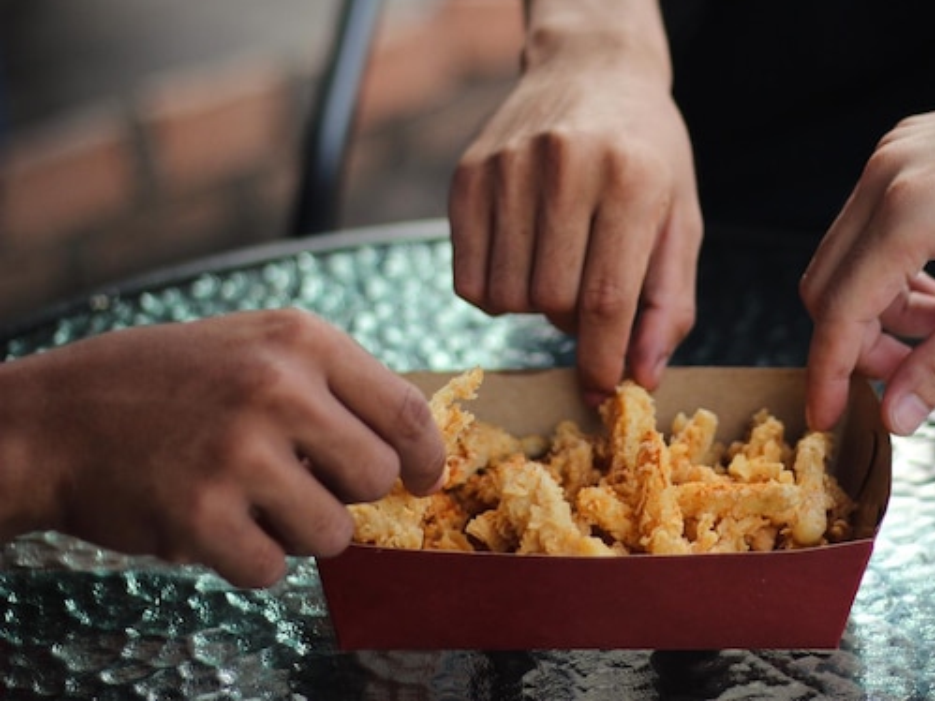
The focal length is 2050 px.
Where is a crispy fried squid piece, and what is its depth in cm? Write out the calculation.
Location: (643, 471)
Edges: (621, 385), (666, 553)
Span in the image = sqrt((666 - 621)**2 + (553 - 385)**2) = 174 px
True span ~ 5.8 cm
Depth = focal length * true span / span in the image = 2050 * 5.8 / 174 = 68.3 cm
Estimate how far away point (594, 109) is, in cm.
77.5
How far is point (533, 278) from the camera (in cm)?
75.1
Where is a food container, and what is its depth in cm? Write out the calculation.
Location: (623, 581)
Edges: (330, 604), (887, 492)
Span in the image = sqrt((887 - 330)**2 + (604 - 492)**2) = 568 px
True span ~ 17.8 cm
Depth = focal length * true span / span in the image = 2050 * 17.8 / 568 = 64.2 cm
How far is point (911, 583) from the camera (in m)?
0.691
